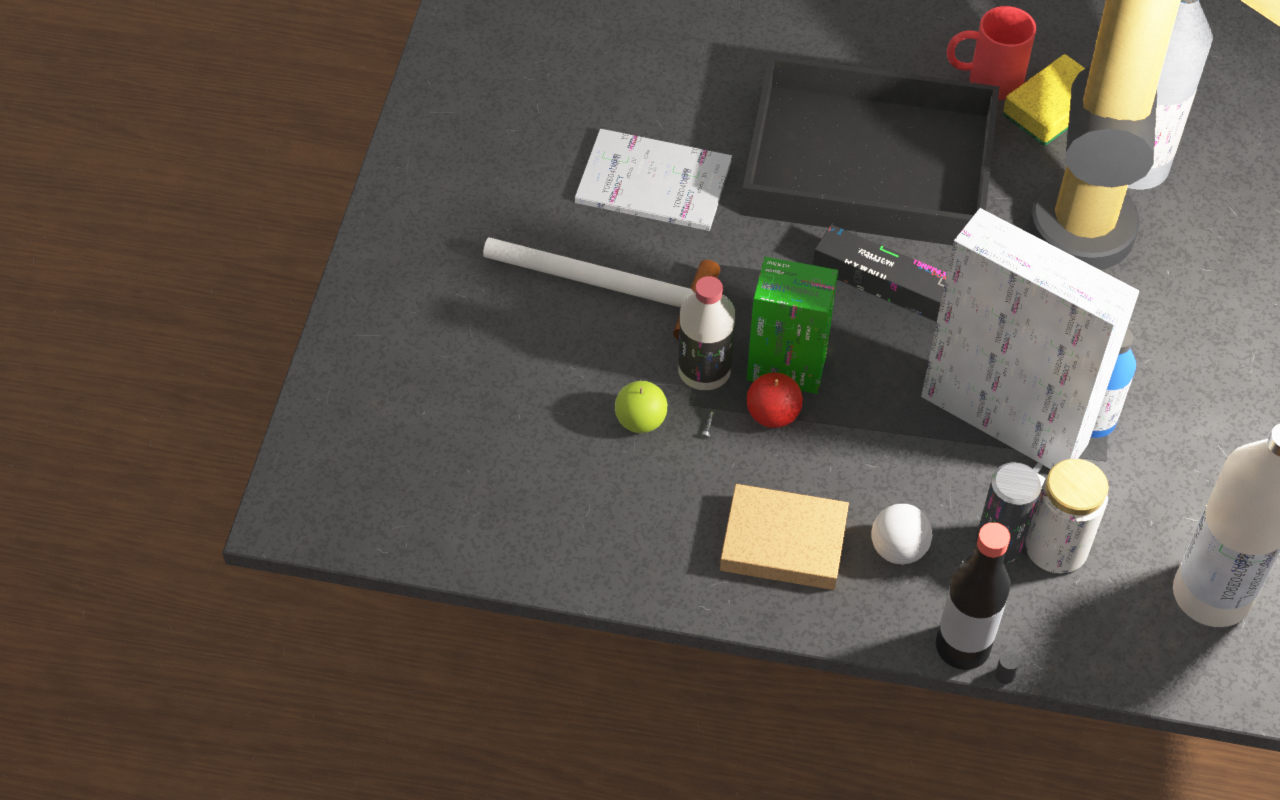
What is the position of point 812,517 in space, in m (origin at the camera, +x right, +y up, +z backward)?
(0.192, -0.131, -2.318)

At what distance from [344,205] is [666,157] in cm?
101.4

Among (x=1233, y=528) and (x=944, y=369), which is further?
(x=944, y=369)

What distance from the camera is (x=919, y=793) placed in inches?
114.37

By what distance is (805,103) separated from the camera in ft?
8.872

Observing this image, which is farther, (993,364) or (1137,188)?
(1137,188)

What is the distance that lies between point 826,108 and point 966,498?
608 millimetres

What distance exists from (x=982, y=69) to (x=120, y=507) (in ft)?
4.747

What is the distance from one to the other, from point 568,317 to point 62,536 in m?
1.047

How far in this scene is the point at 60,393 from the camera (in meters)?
3.280

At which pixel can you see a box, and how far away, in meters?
(784, 536), 2.303 meters

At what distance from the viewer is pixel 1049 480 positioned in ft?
7.276

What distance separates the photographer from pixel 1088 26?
2792 mm

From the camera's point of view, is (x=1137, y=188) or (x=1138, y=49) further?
(x=1137, y=188)

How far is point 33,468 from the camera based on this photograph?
3.200 meters

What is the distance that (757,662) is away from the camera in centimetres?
302.0

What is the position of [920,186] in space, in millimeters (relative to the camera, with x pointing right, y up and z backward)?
(354, 270, -2625)

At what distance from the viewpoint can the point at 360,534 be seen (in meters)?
2.332
